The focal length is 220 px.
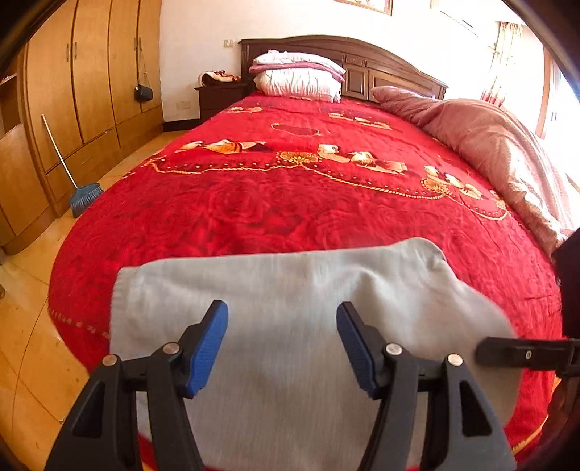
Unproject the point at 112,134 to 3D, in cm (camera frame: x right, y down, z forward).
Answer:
(-137.2, -92.1, 124.4)

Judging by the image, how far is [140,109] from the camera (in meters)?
1.493

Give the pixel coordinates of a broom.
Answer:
[85,198]

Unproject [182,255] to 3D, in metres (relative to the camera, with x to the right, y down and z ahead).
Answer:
(-0.093, 0.008, 0.198)

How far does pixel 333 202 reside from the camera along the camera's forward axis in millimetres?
273

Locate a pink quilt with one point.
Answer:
(489, 145)

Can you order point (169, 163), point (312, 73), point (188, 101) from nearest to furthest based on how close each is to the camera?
point (169, 163)
point (312, 73)
point (188, 101)

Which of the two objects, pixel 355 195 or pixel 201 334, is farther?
pixel 355 195

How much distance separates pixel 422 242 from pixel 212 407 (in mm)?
241

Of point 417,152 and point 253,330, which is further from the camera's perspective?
point 417,152

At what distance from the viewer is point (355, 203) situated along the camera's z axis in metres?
0.275

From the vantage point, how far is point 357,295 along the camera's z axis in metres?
0.161

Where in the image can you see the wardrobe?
(90, 73)

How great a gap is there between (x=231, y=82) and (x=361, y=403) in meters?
1.997

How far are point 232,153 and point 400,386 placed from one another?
16.18 inches

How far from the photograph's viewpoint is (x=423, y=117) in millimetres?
985

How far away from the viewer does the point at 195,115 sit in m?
1.971

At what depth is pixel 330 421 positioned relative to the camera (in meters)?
0.118

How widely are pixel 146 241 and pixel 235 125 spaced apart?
0.537 meters

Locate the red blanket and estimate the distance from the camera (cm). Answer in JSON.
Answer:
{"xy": [290, 203], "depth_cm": 26.7}

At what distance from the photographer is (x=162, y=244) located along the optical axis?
0.206 m
